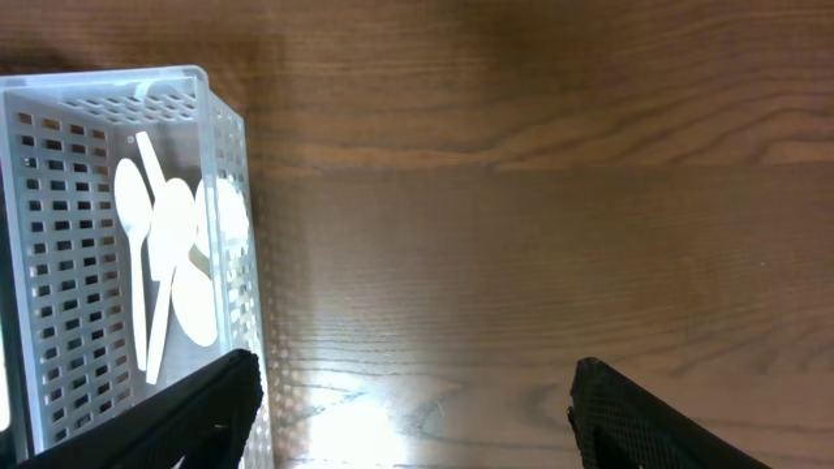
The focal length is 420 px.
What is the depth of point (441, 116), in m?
0.341
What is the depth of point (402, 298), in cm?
34.8
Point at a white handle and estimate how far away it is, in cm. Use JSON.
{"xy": [137, 284], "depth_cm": 33.2}
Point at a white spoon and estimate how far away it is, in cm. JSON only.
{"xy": [175, 219], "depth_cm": 32.3}
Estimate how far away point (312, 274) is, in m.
0.345
